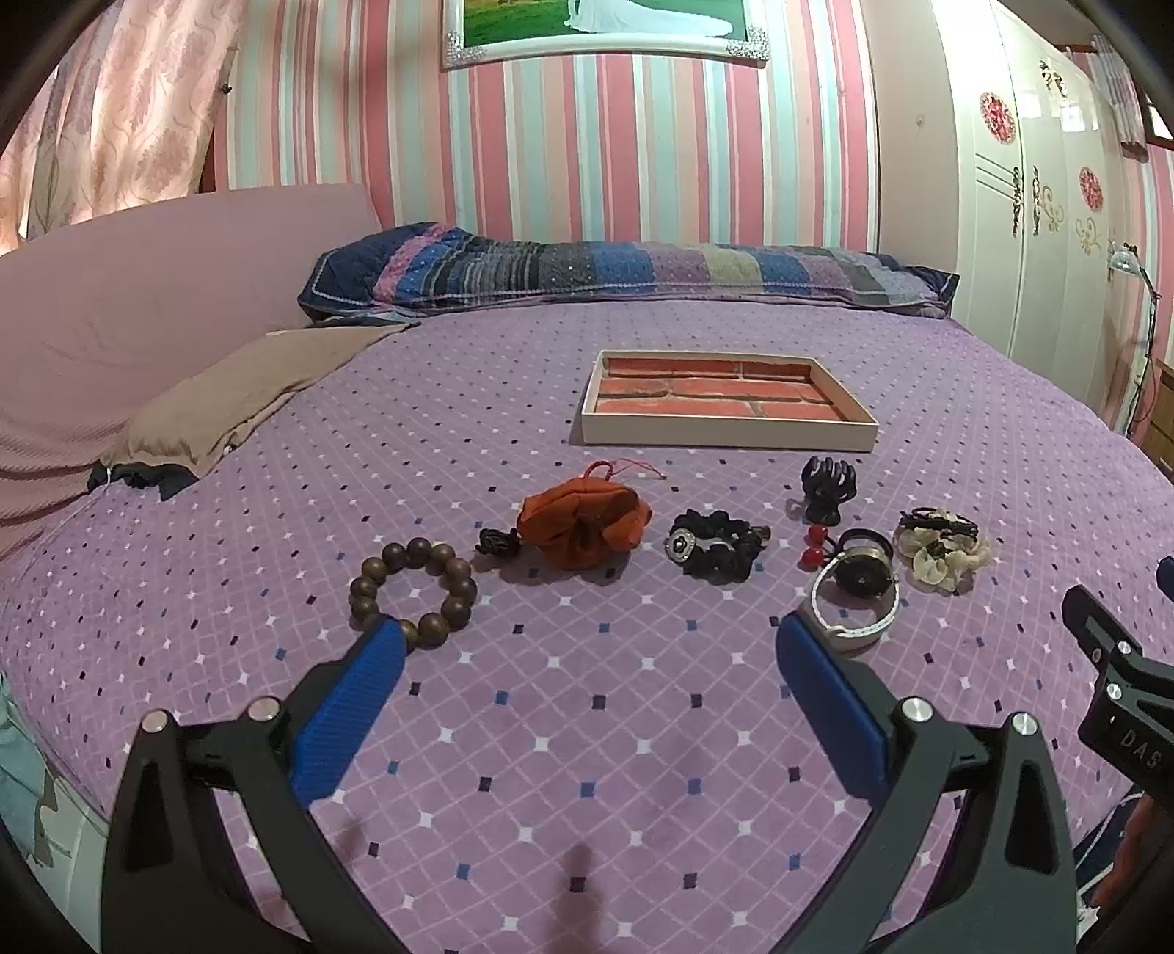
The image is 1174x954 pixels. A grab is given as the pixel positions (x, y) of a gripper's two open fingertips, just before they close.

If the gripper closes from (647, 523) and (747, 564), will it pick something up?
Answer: No

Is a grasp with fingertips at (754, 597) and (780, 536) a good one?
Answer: No

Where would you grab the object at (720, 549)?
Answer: [[683, 578], [738, 517]]

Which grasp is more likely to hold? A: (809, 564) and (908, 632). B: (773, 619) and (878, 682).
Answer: A

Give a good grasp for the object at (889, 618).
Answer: [[803, 577], [902, 631]]

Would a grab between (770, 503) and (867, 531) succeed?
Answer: No

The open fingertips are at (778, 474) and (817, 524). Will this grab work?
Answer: No

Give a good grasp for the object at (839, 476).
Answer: [[781, 479], [870, 505]]

